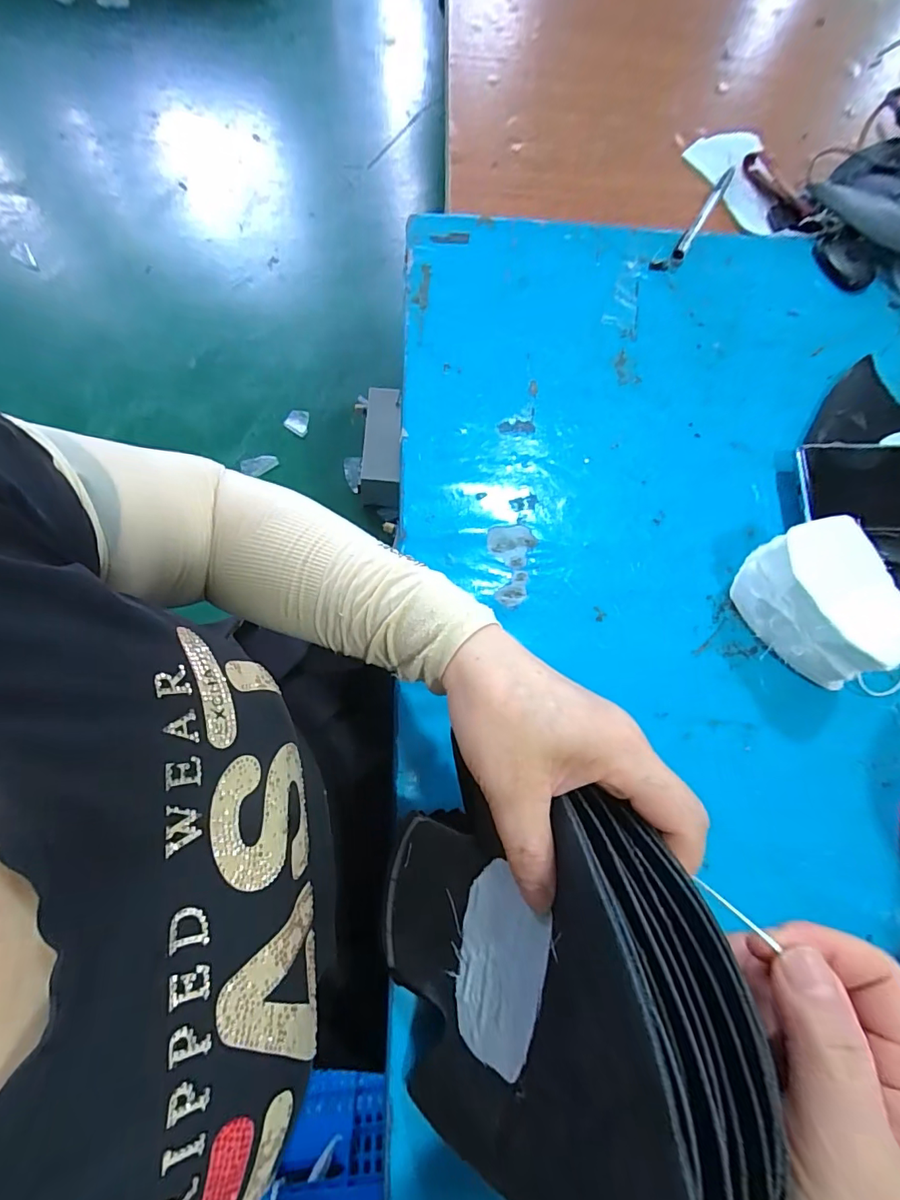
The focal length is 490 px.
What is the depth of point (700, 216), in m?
0.430
